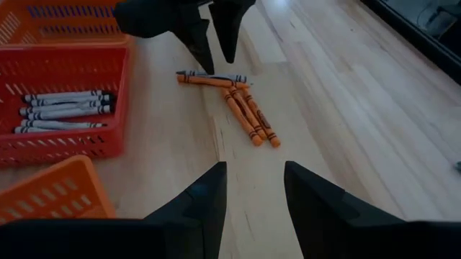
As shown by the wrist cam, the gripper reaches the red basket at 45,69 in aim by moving up.
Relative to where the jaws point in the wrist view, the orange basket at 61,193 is 47 mm down.
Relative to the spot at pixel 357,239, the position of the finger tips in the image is higher.
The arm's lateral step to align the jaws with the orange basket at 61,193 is 135 mm left.
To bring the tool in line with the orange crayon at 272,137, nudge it right.
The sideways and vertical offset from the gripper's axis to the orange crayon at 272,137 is 32 mm right and 40 mm down.
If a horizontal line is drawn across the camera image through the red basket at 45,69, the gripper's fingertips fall below it.
